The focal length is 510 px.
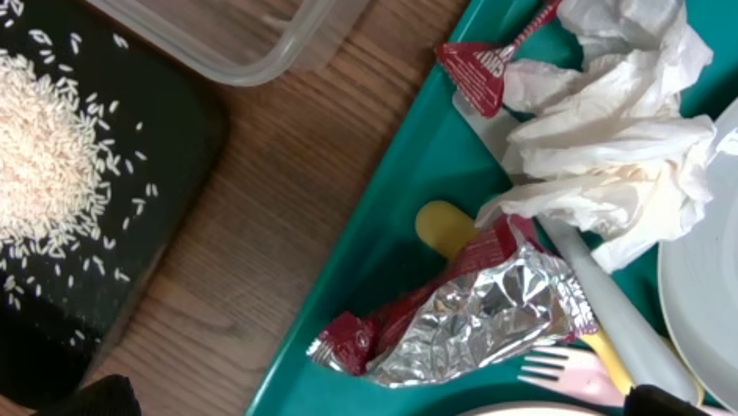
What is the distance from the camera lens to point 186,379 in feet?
0.936

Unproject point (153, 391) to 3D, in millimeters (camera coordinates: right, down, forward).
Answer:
(-123, 105, 290)

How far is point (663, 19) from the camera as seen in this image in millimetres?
170

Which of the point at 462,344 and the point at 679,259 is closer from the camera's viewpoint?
the point at 462,344

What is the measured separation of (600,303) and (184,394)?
0.743ft

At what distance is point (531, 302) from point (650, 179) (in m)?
0.063

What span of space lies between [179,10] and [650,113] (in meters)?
0.211

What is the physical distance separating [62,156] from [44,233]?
0.045 metres

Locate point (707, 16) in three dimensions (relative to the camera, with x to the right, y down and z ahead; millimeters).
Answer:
(143, -81, 213)

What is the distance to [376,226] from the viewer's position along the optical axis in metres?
0.248

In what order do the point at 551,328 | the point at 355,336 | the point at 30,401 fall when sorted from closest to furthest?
the point at 551,328 → the point at 355,336 → the point at 30,401

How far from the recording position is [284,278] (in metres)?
0.266

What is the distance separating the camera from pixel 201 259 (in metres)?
0.270

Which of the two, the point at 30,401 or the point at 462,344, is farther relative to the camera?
the point at 30,401

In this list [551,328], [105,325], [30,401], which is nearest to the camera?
[551,328]

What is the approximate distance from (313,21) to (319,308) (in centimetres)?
14.8

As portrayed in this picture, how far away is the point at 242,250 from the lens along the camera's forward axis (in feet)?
0.873

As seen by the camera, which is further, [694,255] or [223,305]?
[223,305]

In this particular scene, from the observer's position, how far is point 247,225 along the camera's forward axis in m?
0.263

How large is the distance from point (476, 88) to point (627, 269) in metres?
0.112

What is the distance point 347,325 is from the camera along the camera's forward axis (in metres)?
0.225

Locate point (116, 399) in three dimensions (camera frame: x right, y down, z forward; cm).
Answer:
(-4.4, 3.4, 8.9)

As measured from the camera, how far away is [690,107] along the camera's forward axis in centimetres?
22.1
